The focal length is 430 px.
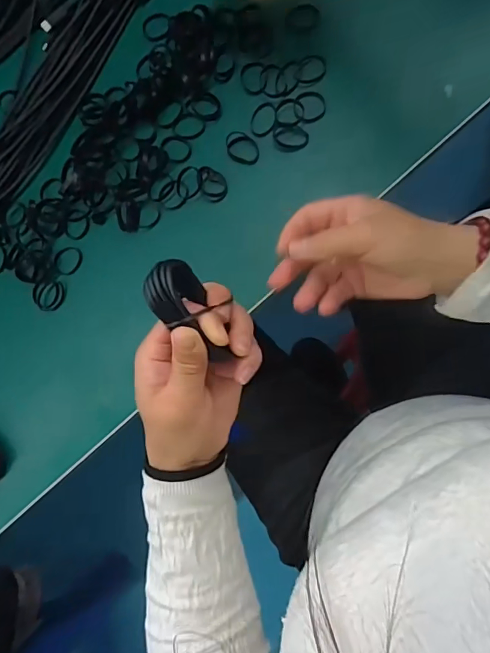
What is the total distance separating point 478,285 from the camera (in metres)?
0.286

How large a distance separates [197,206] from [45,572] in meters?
0.925

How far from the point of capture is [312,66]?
36.6cm

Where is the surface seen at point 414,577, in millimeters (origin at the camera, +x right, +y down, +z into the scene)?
(75, 112, 192)

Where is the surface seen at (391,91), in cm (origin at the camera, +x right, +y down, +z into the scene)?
(12.3, -19.7, 36.0)

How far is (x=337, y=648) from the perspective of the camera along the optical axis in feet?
0.613

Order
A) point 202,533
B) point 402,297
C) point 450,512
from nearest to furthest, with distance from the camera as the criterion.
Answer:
1. point 450,512
2. point 202,533
3. point 402,297

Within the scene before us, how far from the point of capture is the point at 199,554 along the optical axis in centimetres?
29.5

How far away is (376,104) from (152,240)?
8.84 inches

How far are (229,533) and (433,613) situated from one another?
164 millimetres

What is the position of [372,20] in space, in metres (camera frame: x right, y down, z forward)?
(0.105, -0.254, 0.357)

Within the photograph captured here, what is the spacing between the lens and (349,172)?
0.360m

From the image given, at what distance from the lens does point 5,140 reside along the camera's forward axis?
0.400m

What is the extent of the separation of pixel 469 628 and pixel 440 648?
1.4cm

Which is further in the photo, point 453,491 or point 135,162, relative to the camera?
point 135,162

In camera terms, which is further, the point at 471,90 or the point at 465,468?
the point at 471,90

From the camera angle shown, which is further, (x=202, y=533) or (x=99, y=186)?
(x=99, y=186)

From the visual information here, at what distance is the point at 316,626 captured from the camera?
0.642 feet

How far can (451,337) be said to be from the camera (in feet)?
1.596

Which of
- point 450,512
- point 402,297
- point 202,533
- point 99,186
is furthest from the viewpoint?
point 99,186

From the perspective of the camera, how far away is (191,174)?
0.377m

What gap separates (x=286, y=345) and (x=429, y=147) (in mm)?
674

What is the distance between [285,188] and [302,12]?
0.150m
